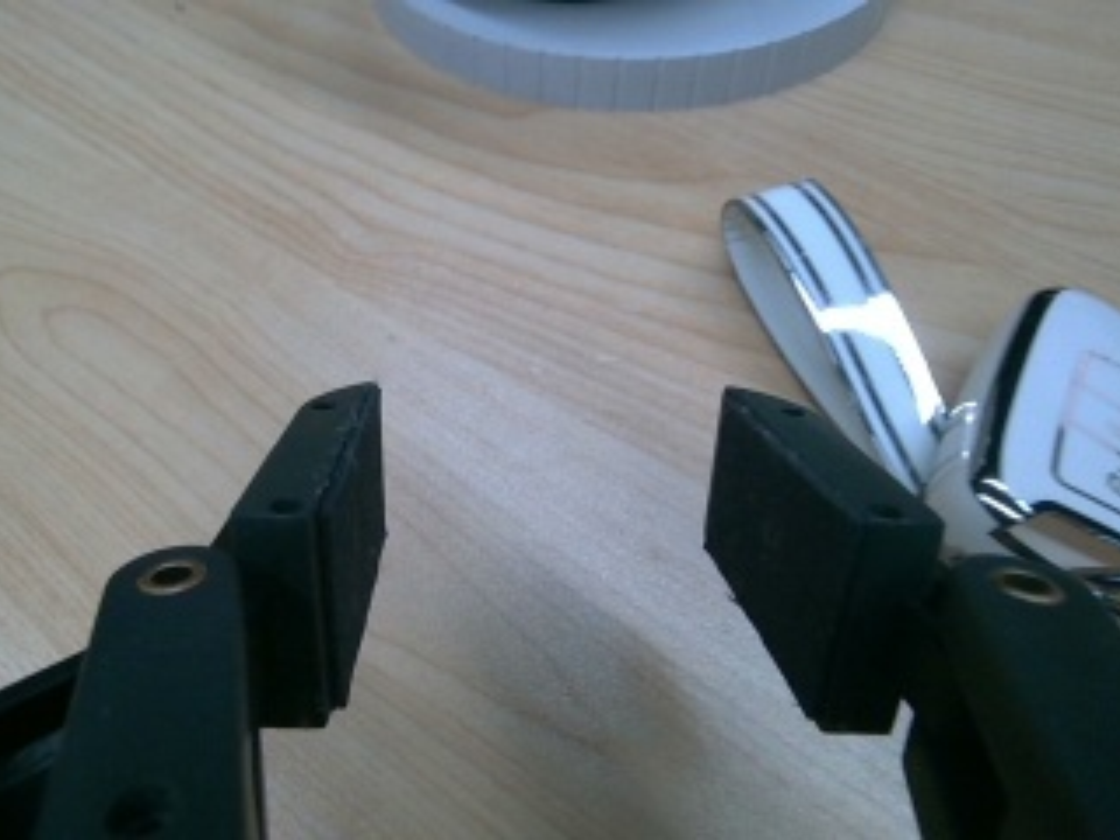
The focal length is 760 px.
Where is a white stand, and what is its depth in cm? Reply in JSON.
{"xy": [603, 54], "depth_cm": 19.7}
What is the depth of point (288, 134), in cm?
20.8
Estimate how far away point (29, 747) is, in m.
0.065
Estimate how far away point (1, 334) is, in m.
0.173
